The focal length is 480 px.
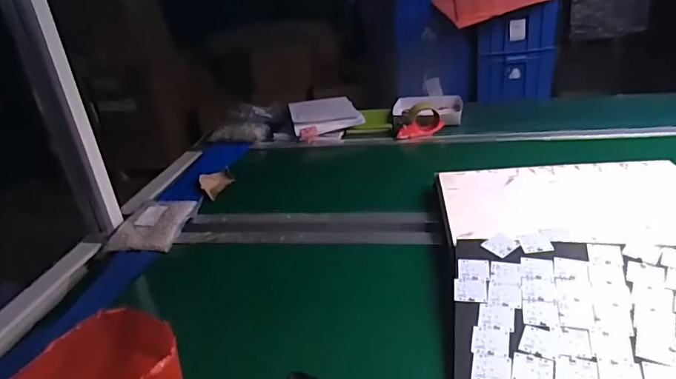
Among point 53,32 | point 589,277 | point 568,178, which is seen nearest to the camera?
point 589,277

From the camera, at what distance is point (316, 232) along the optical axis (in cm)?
102.1

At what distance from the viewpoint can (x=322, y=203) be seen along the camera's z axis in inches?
56.32

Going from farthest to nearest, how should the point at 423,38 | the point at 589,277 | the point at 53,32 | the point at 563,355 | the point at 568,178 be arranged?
the point at 423,38 → the point at 568,178 → the point at 53,32 → the point at 589,277 → the point at 563,355

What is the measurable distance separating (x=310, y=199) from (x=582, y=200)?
757 mm

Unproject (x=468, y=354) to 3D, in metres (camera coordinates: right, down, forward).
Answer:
(0.172, 0.217, 0.631)

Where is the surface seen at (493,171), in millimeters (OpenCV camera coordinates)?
(331, -39, 1027)

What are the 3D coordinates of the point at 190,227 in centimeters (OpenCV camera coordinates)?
(-31.0, 8.0, 101.5)

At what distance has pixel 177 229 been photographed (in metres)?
1.00

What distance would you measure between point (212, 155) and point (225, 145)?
0.201ft

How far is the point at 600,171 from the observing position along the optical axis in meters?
0.97

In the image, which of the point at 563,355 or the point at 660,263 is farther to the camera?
the point at 660,263

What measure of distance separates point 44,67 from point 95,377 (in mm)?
587

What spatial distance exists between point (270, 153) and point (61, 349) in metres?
0.94

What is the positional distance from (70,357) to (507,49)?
218.7 centimetres

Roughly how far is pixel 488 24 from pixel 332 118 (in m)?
1.18

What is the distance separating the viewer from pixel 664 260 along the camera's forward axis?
0.72 m

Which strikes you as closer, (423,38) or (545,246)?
(545,246)

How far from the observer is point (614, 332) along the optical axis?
0.63m

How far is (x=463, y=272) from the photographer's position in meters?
0.75

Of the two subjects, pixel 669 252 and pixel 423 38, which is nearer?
pixel 669 252

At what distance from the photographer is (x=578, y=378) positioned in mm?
587

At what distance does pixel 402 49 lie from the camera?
227.1 centimetres
